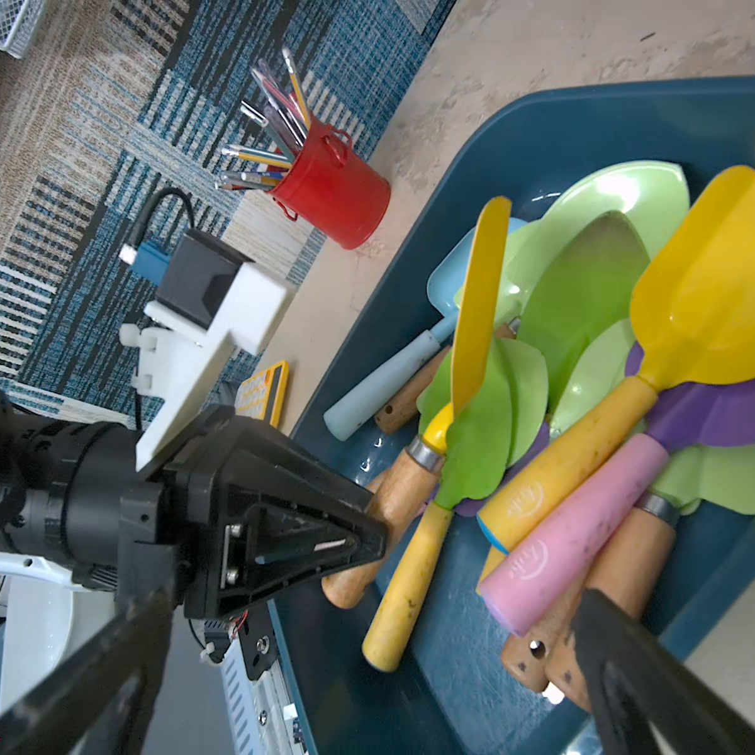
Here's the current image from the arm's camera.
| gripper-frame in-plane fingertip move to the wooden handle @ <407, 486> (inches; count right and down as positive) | [0.6, 1.9] |
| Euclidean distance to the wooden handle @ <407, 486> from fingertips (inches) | 4.3 |
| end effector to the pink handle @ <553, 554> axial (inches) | 2.8 |
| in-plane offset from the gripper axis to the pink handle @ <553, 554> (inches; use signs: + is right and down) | [3.1, 2.4] |
